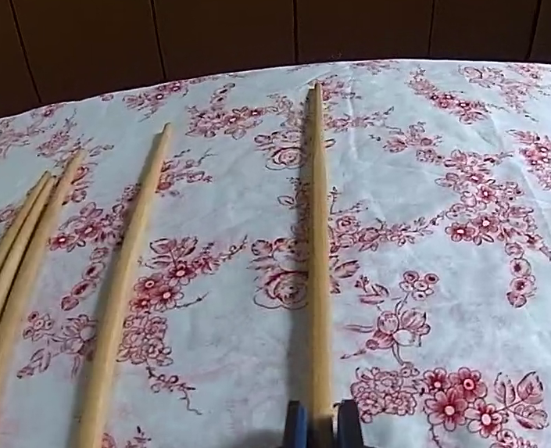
Q1. Which is the closer of the two, pixel (499, 42) or pixel (22, 155)?
A1. That's pixel (22, 155).

Q2. Determine whether pixel (524, 8) or pixel (32, 351) is closer to the camera.
A2. Pixel (32, 351) is nearer the lens.

Q3. Give me the depth of pixel (192, 342). (in inches)
A3. Estimated at 5.8in.

Q4. From the camera, how far is pixel (438, 365) (inches)?
A4. It's 5.3in away.

Q5. Looking at this photo, what's the depth of pixel (168, 13) (inches)?
A5. It's roughly 46.3in from the lens.

Q6. what's the real distance pixel (32, 351) to pixel (192, 342)
(in inches)
A6. 2.3in or so.

Q7. I want to know how far pixel (438, 365) is from pixel (524, 8). (in inches)
A7. Roughly 61.2in in a straight line.

Q8. If you measured straight from pixel (499, 42) to pixel (168, 13) with a ruler, what would you get (inches)?
A8. Straight line: 39.8in.

